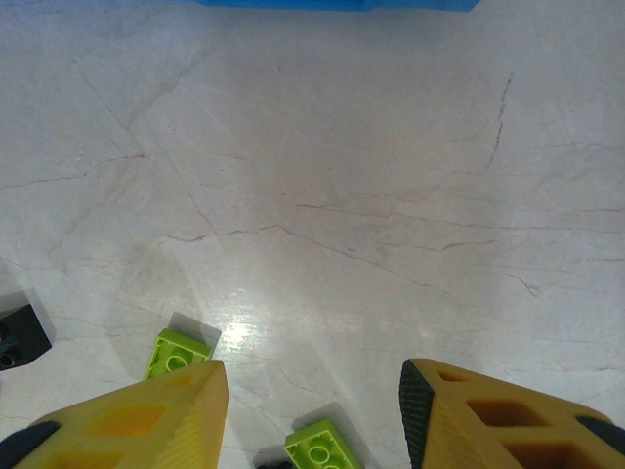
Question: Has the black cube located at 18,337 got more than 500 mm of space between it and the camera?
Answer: no

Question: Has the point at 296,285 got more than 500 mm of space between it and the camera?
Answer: no

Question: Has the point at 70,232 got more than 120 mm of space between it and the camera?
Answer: yes

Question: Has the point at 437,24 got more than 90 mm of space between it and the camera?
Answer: yes

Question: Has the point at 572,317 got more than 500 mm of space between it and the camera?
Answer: no

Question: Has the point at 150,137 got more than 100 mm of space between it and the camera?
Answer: yes

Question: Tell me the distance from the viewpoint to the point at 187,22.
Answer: The photo places the point at 187,22 at a depth of 189 mm.

